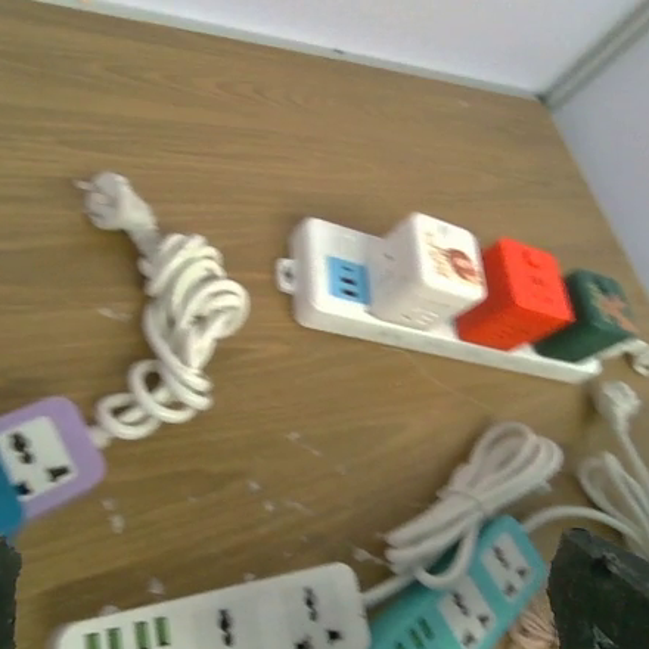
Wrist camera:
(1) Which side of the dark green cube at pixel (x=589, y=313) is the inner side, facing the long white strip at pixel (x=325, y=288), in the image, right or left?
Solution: Left
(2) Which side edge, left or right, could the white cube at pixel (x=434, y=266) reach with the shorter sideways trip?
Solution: Right
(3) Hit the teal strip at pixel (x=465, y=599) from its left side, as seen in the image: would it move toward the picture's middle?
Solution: No
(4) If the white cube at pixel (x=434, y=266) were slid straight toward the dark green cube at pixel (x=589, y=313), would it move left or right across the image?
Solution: Right
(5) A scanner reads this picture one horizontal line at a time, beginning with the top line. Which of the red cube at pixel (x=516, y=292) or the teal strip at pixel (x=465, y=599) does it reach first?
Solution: The red cube
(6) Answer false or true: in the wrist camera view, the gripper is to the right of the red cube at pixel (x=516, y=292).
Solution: False
